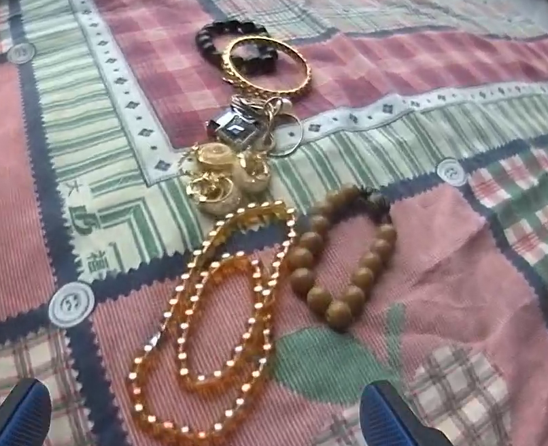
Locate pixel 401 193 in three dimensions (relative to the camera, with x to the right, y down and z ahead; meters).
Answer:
(0.078, -0.019, 0.250)

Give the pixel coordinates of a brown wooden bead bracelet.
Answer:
(342, 255)

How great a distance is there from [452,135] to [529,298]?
0.132m

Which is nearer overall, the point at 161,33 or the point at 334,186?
the point at 334,186

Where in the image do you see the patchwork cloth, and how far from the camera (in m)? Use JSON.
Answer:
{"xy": [444, 241], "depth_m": 0.233}

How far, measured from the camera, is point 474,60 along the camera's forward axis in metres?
0.384

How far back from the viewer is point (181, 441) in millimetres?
148

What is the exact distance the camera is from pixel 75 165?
0.224 m

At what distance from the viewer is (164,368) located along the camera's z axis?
0.545 feet

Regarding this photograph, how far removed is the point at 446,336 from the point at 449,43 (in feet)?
1.088

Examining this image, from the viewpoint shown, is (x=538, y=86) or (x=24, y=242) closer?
(x=24, y=242)

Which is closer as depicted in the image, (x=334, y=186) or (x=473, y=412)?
(x=473, y=412)

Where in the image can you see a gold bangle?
[267, 64]

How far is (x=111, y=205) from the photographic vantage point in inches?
8.25

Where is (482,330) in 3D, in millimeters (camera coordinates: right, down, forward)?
(115, 54, 203)

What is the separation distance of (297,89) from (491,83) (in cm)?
22.1

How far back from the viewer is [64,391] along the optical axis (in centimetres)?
14.8

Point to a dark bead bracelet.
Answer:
(219, 37)

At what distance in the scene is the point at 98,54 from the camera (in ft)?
0.961

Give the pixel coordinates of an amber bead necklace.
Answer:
(213, 323)

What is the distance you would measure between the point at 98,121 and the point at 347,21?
26.4cm

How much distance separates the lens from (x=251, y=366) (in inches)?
6.84
